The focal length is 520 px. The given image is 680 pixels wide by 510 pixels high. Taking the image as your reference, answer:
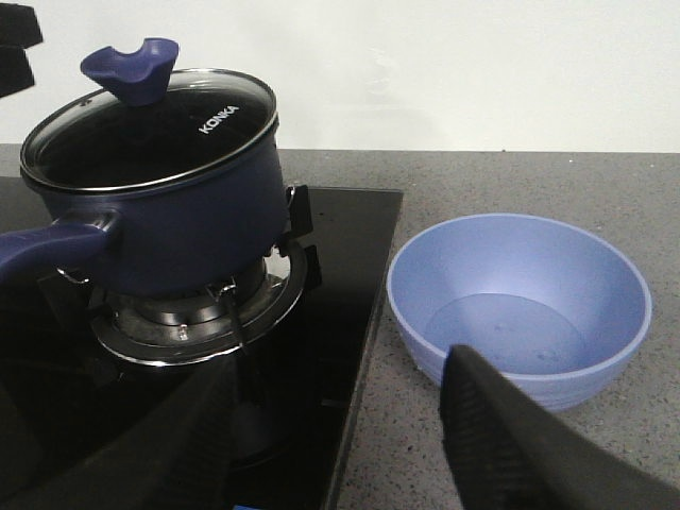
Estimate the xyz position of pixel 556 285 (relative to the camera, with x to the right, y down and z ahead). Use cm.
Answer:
(14.6, 2.9, 36.0)

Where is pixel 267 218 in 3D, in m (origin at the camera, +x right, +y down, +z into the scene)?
(-0.053, -0.018, 0.359)

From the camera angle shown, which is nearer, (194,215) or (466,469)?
(466,469)

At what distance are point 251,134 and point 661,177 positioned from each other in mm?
424

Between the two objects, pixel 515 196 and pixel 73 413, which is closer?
pixel 73 413

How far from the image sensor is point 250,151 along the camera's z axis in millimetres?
322

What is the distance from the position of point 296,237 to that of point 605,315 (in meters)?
0.262

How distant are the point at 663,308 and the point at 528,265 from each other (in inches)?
4.32

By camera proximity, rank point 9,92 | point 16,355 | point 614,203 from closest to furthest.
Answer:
1. point 9,92
2. point 16,355
3. point 614,203

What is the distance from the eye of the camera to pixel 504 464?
0.081m

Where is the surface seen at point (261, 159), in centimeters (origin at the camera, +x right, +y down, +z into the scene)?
(-5.3, -5.4, 33.8)

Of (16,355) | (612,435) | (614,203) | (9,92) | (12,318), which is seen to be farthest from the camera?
(614,203)

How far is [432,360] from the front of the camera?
282mm

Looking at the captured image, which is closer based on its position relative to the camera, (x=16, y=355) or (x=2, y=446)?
(x=2, y=446)

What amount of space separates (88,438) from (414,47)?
0.469 metres

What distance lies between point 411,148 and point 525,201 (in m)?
0.168

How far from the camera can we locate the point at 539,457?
0.072 m

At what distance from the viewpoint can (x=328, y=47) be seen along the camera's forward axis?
579 mm

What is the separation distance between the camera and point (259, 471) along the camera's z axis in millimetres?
308

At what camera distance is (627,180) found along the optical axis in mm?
528

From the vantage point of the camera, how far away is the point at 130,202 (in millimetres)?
300

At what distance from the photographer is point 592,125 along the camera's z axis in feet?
1.876
